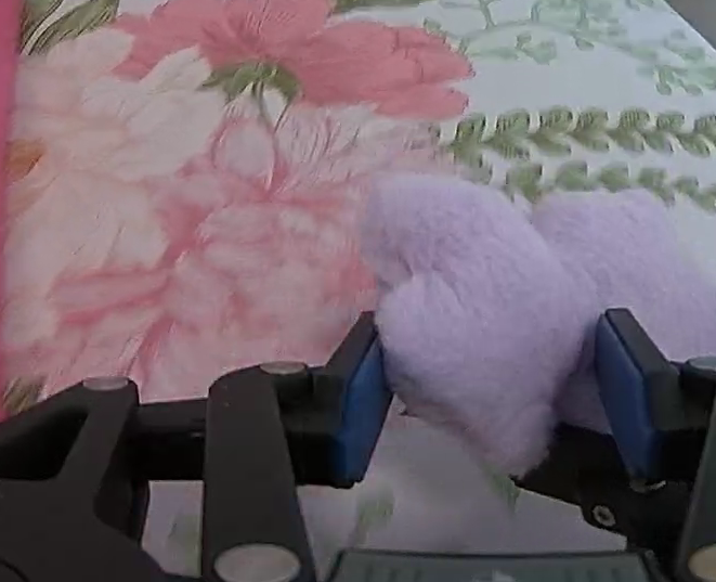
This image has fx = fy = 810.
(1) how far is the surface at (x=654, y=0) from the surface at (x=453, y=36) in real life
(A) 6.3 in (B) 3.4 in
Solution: A
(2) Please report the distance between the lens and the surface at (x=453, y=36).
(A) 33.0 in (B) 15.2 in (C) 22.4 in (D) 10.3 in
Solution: B
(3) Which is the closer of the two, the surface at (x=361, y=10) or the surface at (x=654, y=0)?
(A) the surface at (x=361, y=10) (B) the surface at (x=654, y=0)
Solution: A
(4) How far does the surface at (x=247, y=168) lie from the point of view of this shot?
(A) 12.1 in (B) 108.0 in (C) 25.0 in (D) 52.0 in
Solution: A
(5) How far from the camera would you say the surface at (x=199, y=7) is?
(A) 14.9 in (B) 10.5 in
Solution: A
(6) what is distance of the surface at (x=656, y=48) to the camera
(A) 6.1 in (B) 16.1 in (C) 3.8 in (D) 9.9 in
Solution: B
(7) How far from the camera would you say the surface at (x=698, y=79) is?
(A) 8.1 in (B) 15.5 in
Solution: B
